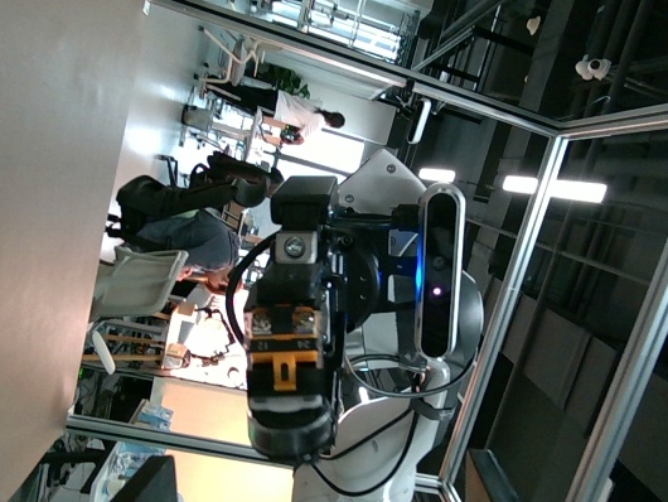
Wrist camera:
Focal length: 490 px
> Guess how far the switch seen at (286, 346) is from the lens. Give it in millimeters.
About 321 millimeters
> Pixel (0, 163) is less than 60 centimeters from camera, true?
Nope
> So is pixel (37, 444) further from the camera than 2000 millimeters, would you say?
Nope
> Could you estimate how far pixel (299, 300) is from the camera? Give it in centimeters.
About 33.1 centimeters
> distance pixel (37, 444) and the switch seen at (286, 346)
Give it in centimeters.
About 122.2 centimeters
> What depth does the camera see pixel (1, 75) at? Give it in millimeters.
About 763 millimeters
